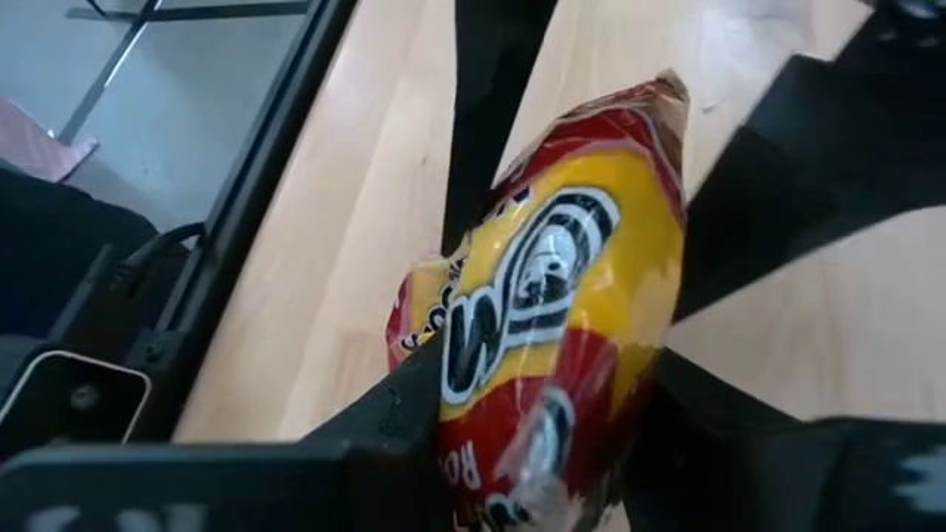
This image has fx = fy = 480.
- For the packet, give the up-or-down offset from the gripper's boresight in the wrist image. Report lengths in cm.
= up: 2.9
